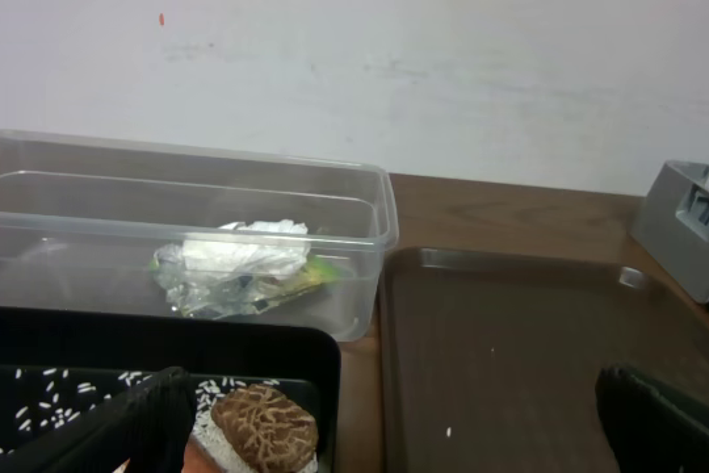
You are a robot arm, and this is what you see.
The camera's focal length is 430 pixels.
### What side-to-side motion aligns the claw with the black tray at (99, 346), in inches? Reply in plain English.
My estimate is 7.5 inches to the left.

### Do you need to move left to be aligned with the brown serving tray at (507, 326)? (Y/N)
N

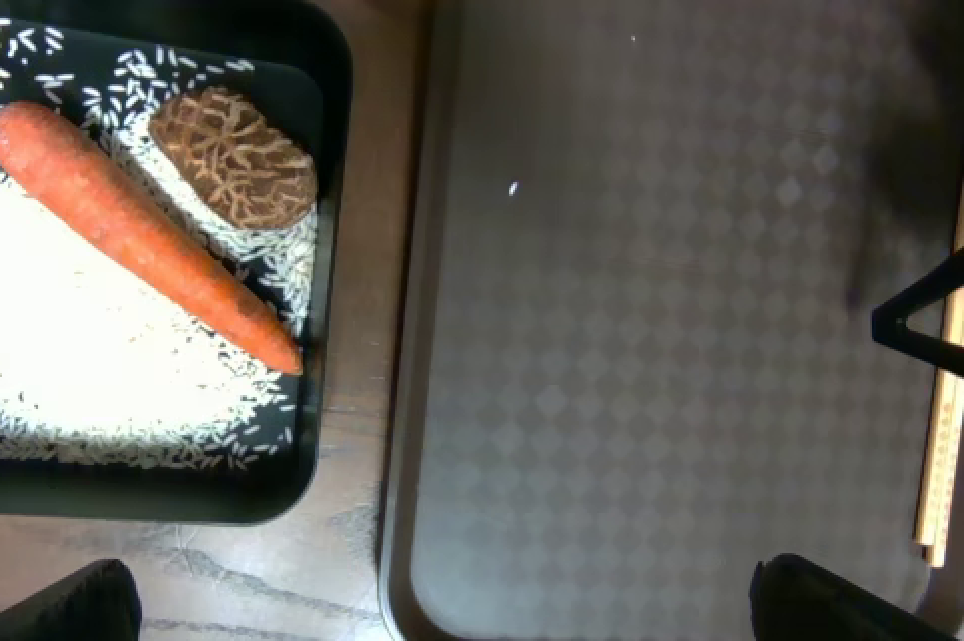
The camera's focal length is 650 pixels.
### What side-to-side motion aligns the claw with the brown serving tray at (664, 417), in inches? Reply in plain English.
My estimate is 3.9 inches to the right.

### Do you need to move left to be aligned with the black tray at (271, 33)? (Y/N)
Y

